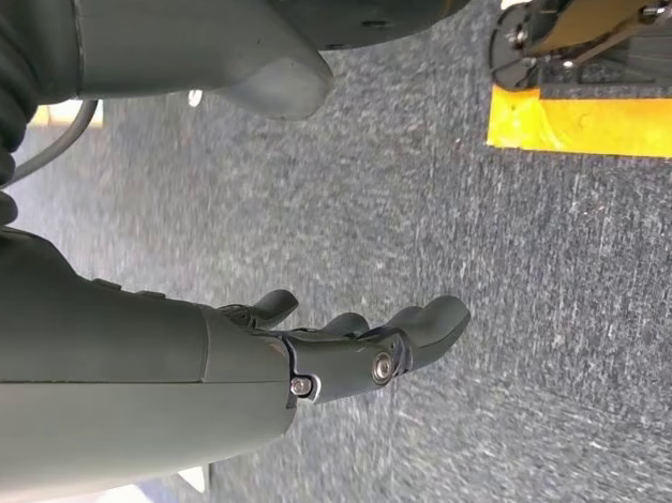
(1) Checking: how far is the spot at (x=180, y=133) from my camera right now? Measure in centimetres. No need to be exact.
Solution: It's roughly 104 cm from the lens.
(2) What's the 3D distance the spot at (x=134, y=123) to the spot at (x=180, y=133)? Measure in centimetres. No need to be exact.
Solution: approx 22 cm
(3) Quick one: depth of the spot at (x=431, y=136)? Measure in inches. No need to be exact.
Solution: Close to 25 in.
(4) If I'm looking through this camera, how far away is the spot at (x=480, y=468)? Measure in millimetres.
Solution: The depth is 657 mm.
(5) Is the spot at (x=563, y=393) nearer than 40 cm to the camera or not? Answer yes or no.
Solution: No
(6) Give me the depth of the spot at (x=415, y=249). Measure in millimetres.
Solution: The spot at (x=415, y=249) sits about 681 mm away.
